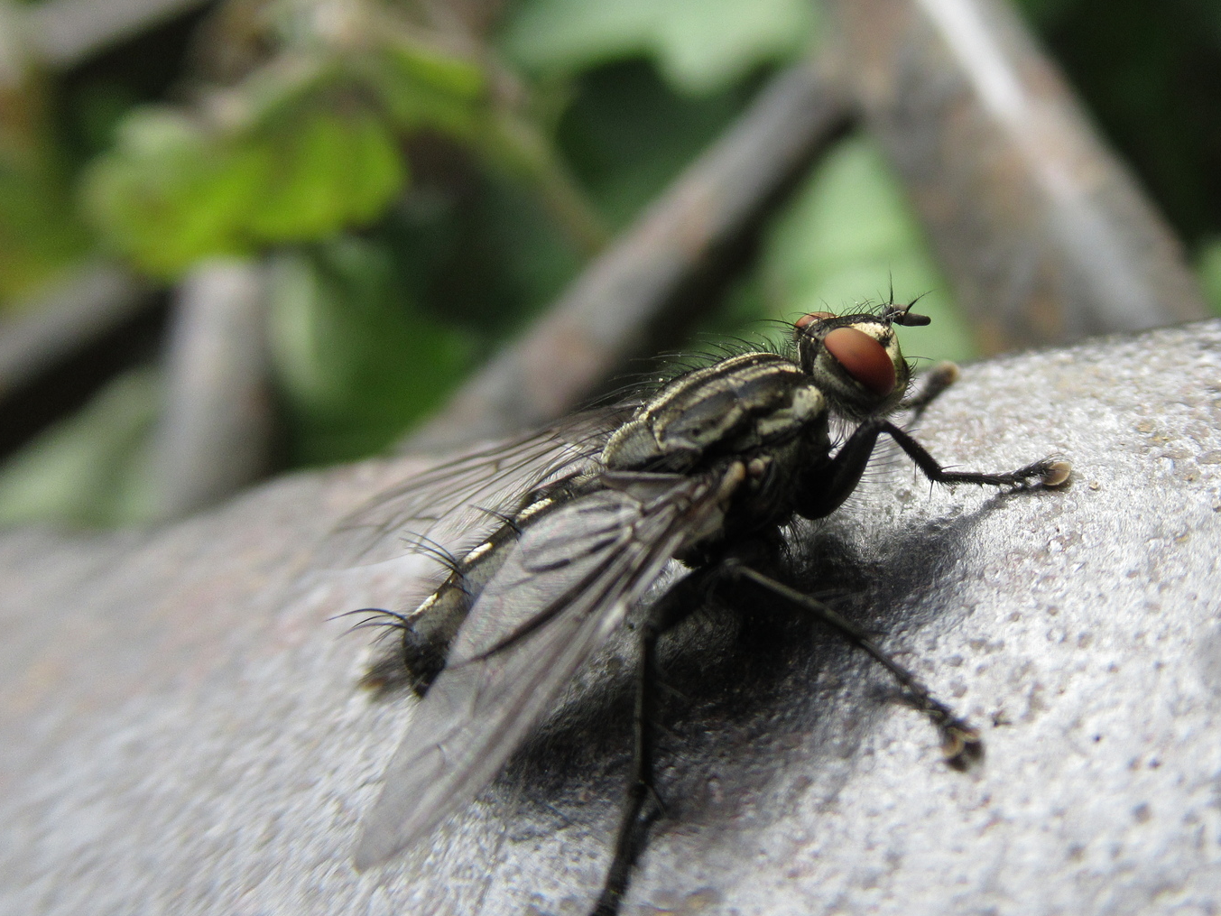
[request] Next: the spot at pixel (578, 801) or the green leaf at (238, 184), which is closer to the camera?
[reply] The spot at pixel (578, 801) is closer to the camera.
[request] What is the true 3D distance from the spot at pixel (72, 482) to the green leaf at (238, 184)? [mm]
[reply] Looks like 20 millimetres.
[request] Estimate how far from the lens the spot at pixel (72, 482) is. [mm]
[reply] It's roughly 87 millimetres from the lens.
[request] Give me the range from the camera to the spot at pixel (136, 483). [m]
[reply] I'd say 0.09 metres.
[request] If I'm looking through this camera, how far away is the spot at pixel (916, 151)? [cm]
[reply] Somewhere near 7 centimetres.
